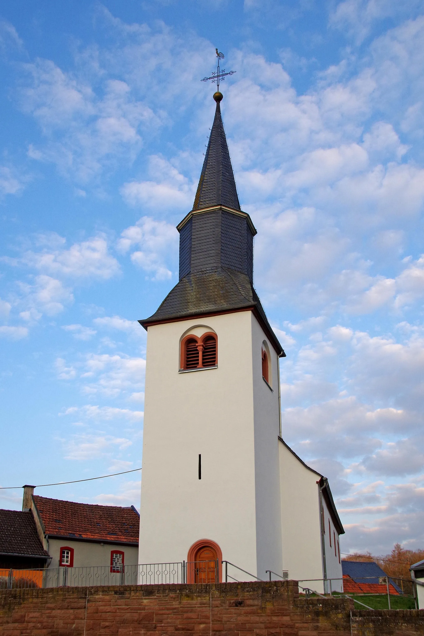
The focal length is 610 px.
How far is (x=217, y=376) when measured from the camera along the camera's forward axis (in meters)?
19.2

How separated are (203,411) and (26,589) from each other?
22.8 feet

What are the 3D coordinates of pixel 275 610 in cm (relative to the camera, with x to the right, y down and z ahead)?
(130, 602, 1253)

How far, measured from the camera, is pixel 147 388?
19.9m

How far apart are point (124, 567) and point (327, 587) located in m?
8.66

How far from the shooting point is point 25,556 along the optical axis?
80.7ft

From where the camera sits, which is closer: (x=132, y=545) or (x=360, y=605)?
(x=360, y=605)

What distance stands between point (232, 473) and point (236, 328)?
466cm

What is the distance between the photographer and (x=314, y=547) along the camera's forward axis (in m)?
19.1

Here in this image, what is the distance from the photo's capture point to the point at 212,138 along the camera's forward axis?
26.4 metres

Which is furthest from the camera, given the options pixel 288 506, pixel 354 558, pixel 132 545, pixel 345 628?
pixel 354 558

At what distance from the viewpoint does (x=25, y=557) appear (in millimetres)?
24875

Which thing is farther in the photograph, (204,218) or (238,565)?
(204,218)

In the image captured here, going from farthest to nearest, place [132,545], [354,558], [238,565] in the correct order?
[354,558], [132,545], [238,565]

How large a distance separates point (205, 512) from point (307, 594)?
15.5 ft

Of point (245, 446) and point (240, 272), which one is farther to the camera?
point (240, 272)

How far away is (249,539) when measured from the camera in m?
16.8

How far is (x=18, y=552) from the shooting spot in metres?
24.4

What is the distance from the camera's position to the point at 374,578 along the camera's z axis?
12.9 m

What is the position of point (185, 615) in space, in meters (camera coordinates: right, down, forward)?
(-0.57, 6.37, 13.02)

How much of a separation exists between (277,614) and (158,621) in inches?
104

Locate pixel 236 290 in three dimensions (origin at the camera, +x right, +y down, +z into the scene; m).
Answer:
(0.82, -0.94, 20.64)

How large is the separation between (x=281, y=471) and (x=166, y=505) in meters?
4.47
